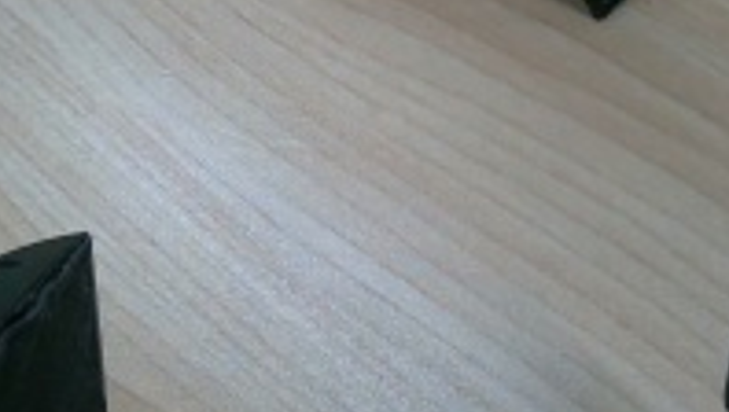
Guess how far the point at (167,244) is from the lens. Its depth is about 140 mm.
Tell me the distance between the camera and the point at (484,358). Roughly 132 mm from the viewpoint.
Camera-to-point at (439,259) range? Its depth is about 140 mm.
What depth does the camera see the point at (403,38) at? 160 mm, roughly.
